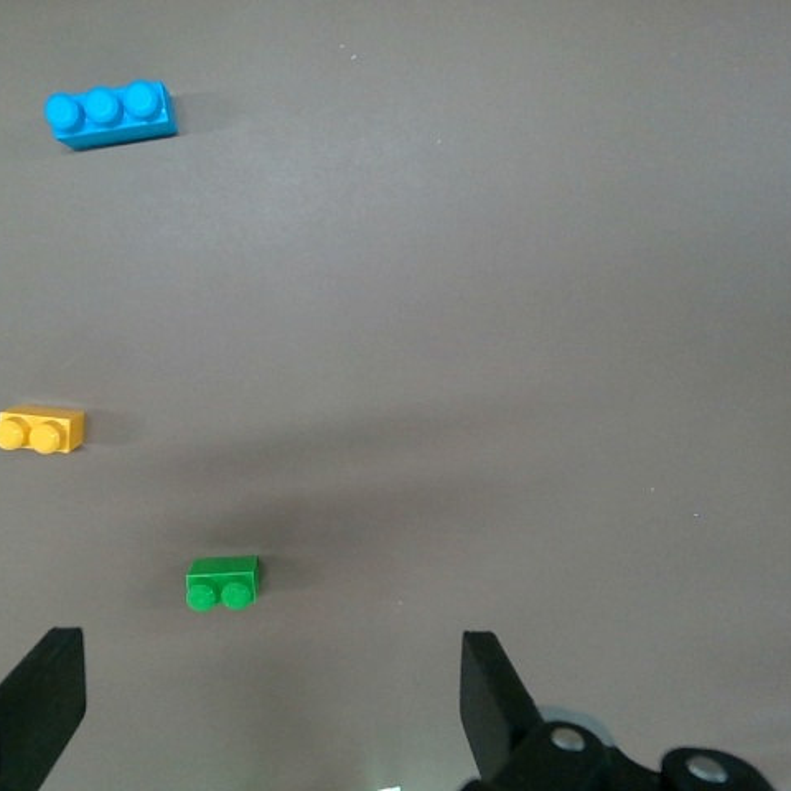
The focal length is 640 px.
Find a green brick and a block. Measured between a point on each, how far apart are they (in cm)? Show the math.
Green brick: pixel (218, 580), depth ~ 58.7 cm
Block: pixel (104, 116), depth ~ 50.7 cm
Difference in the image plane ~ 40.1 cm
Depth difference = 58.7 - 50.7 = 8.0 cm
Distance = sqrt(difference in the image plane**2 + depth difference**2) = sqrt(40.1**2 + 8.0**2) = 40.9 cm
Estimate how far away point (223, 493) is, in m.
0.61
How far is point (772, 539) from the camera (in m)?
0.62
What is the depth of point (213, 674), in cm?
64.4
